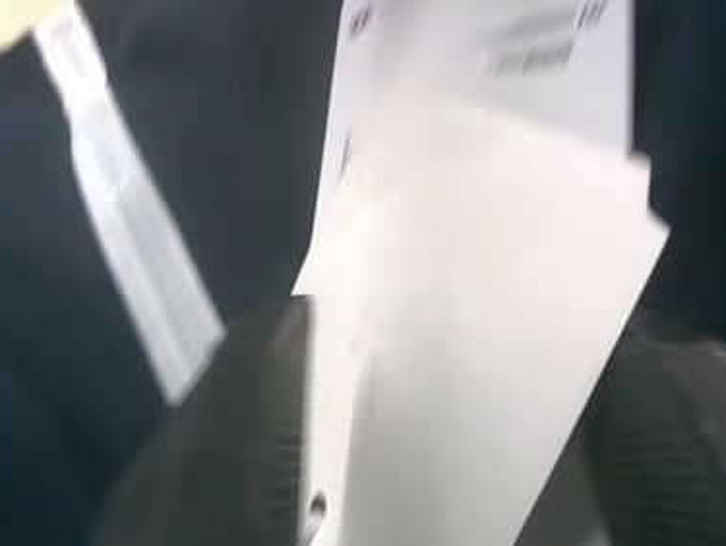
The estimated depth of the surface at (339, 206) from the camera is 13.3 cm.
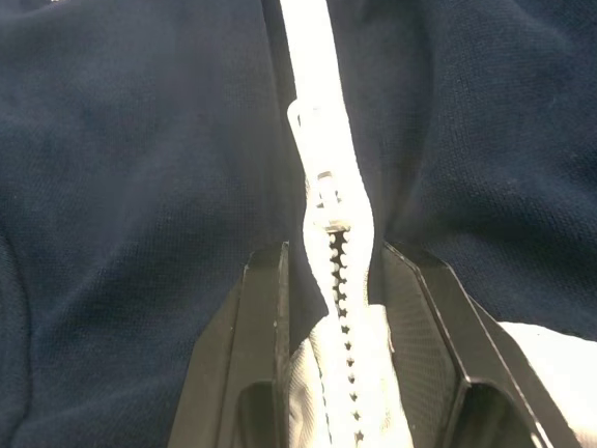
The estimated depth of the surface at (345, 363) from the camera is 8.5 cm.
